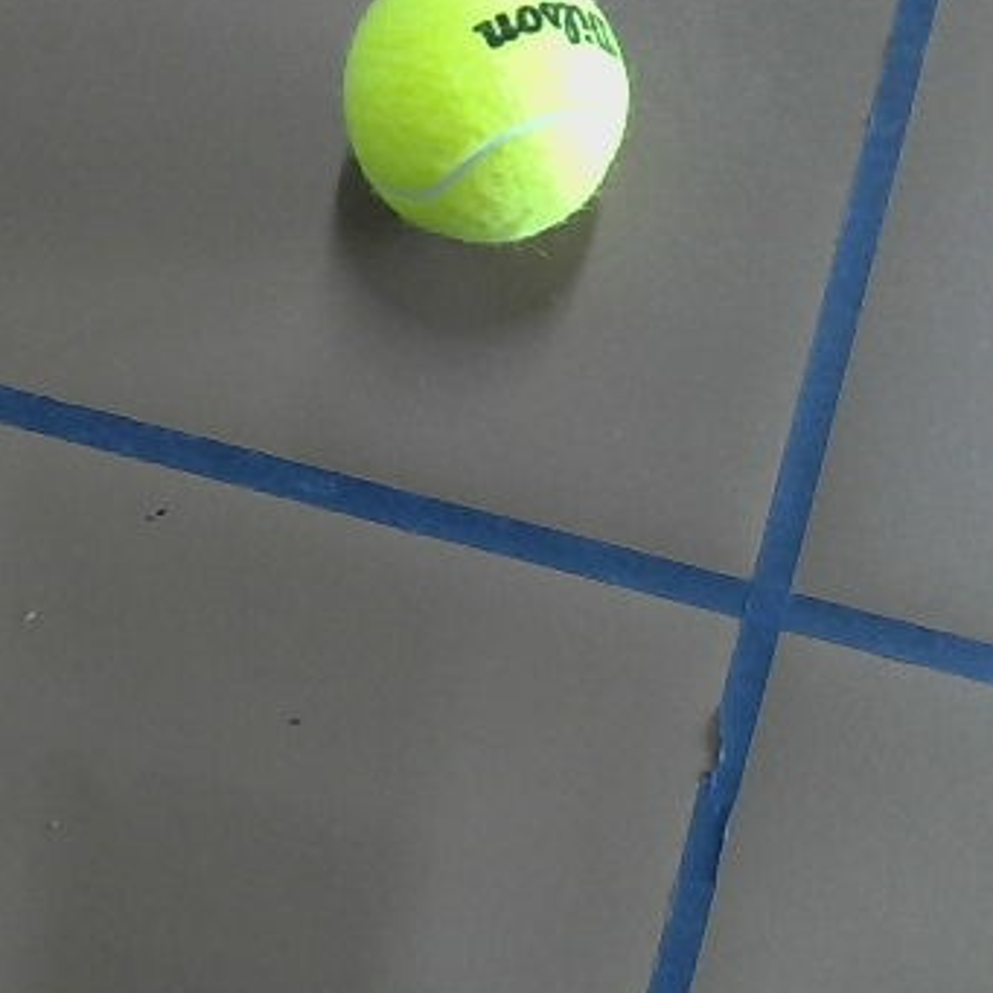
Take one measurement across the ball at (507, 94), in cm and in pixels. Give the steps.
Actual size ≈ 6.5 cm
Edges: (345, 94), (627, 94)
Size in pixels = 627 − 345 = 282 px
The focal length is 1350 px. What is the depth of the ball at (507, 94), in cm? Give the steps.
Depth = focal length × actual size / size in pixels = 1350 × 6.5 / 282 = 31.1 cm
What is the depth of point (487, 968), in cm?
34.3
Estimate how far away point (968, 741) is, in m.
0.344
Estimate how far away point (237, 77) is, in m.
0.363
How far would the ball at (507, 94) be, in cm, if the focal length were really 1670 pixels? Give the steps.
Depth = focal length × actual size / size in pixels = 1670 × 6.5 / 282 = 38.5 cm
